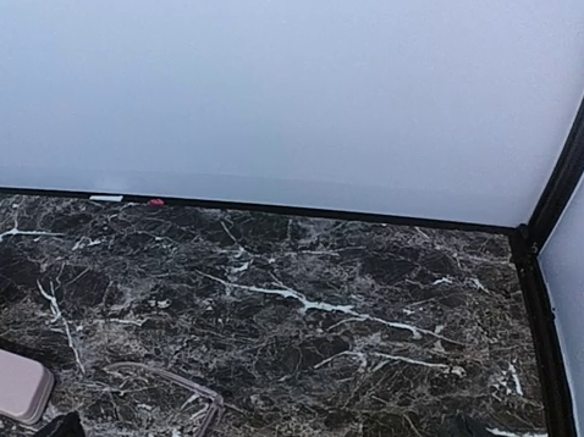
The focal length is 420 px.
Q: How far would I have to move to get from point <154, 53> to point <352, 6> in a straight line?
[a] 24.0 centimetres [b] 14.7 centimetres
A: [a]
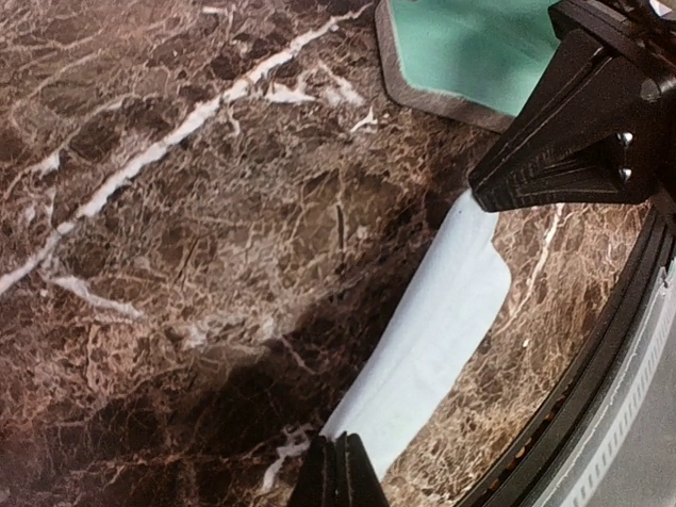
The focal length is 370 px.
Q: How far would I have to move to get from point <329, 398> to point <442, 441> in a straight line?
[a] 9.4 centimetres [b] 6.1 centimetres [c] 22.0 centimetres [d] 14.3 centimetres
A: [b]
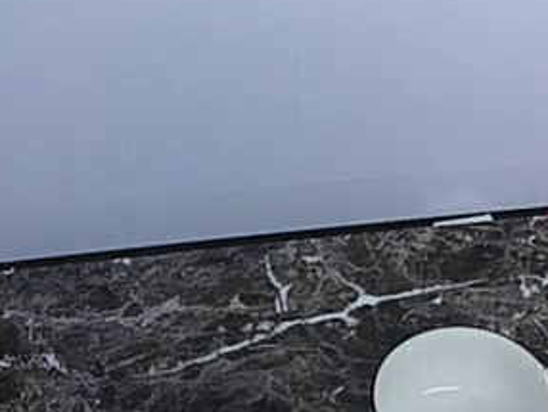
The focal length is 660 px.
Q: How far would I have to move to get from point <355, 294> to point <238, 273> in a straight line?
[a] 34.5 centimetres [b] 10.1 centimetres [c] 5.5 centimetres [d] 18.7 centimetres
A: [b]
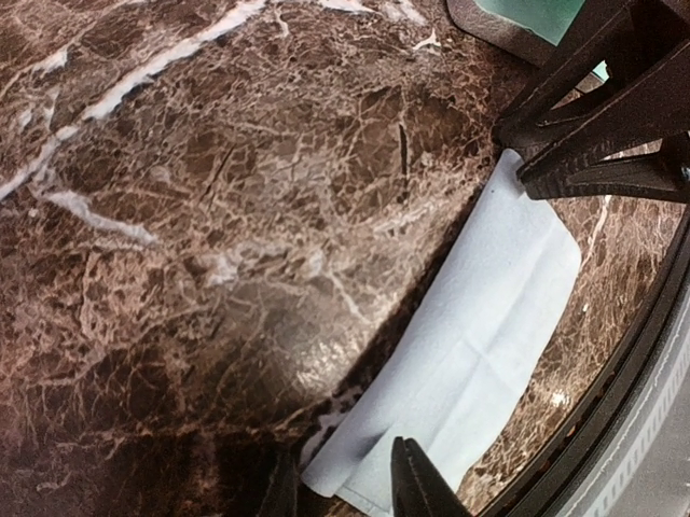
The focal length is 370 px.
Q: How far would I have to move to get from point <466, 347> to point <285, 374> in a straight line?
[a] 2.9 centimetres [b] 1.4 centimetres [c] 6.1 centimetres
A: [c]
